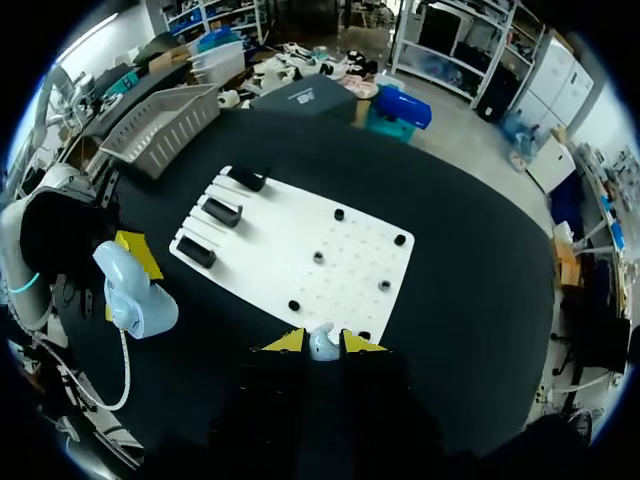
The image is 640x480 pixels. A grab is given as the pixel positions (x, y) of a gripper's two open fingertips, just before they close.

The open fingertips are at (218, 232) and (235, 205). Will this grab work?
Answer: Yes

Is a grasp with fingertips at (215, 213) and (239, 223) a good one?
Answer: No

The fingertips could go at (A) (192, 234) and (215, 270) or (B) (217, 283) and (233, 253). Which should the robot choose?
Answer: A

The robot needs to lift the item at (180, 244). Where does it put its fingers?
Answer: [[191, 269], [207, 240]]

